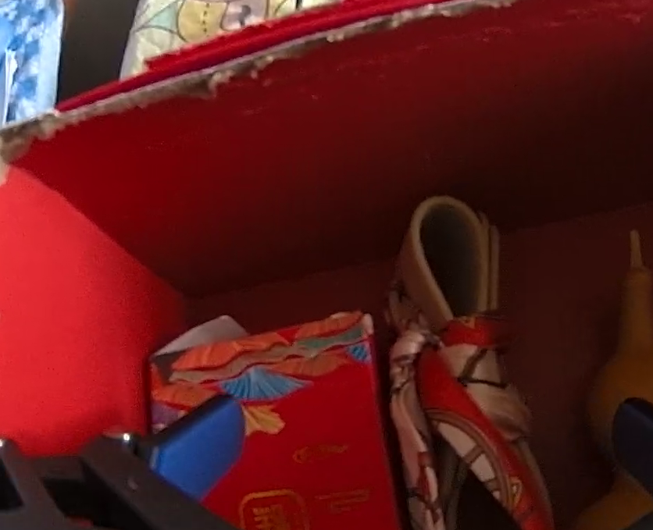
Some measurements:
Depth of the yellow gourd at [640, 366] from the viewer, in mm? Use a full sentence. Answer: Measured from the camera, the yellow gourd at [640, 366] is 166 mm away.
What's the distance to the red printed scarf at [465, 389] from the camera position, in mm? Use a full sentence. Answer: The red printed scarf at [465, 389] has a depth from the camera of 163 mm.
So which is further, the spot at pixel [487, 222] or the open red cardboard box at [496, 116]? Use a full sentence. Answer: Of the spot at pixel [487, 222] and the open red cardboard box at [496, 116], the more remote from the camera is the spot at pixel [487, 222].
Given the spot at pixel [407, 86] and the red patterned packet at [301, 428], return the one farther from the camera. Use a full sentence. Answer: Out of the spot at pixel [407, 86] and the red patterned packet at [301, 428], the one further from the camera is the red patterned packet at [301, 428].
